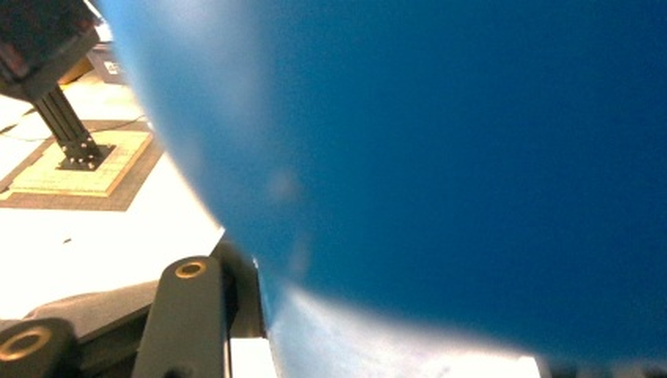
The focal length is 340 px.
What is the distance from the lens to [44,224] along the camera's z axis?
1.25 metres

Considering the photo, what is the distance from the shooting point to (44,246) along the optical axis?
117.8 cm

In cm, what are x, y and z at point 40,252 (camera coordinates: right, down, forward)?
(-100.2, 22.1, 116.0)

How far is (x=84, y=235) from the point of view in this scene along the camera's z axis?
1.21m

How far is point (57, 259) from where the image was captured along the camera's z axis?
3.741ft

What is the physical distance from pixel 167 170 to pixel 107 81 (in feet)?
3.60

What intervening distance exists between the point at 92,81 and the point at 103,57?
18.0 cm

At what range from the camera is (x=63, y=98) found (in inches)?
53.35

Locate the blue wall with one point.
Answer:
[441,158]

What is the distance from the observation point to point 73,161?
1.48 m

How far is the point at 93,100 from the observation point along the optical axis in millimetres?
1895

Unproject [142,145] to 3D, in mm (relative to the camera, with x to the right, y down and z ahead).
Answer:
(-876, -195, 1565)

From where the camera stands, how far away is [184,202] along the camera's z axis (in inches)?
51.98

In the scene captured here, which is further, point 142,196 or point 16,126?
point 16,126

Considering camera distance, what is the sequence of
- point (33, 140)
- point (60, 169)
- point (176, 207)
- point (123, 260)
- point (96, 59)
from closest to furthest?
point (123, 260), point (176, 207), point (60, 169), point (33, 140), point (96, 59)

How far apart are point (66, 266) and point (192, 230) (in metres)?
0.40

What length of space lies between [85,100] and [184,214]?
1.20 meters

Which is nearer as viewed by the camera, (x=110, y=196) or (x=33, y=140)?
(x=110, y=196)
